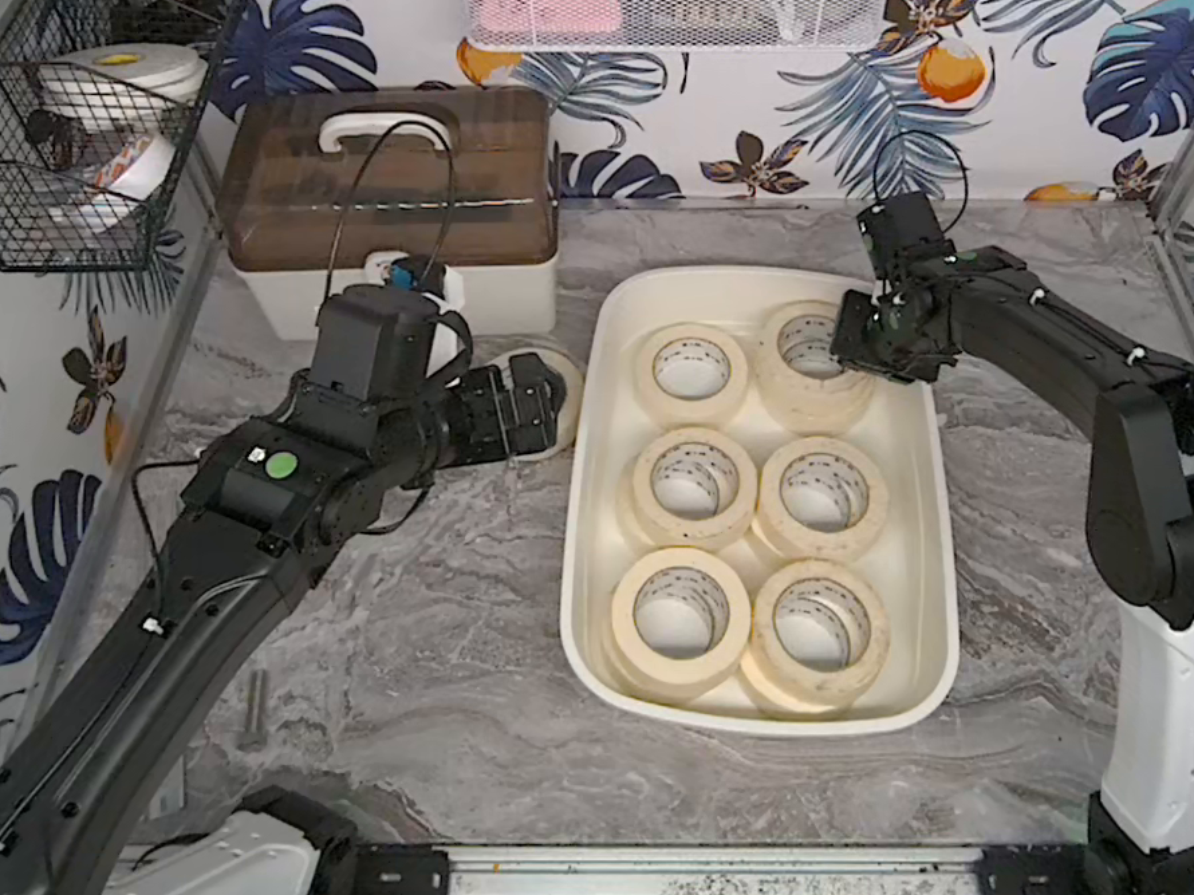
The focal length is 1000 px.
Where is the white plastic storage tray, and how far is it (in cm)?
(752, 543), 93.2 cm
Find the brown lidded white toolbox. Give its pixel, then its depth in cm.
(473, 190), 93.4 cm
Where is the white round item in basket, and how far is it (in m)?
(114, 87), 0.806 m
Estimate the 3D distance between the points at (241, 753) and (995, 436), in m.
0.763
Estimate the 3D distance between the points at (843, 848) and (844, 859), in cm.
0.8
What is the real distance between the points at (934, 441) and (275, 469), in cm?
61.9
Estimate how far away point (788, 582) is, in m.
0.853
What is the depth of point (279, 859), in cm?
61.7
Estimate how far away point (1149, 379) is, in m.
0.587
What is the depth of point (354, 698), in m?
0.863
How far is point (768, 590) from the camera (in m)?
0.846
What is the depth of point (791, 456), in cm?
93.0
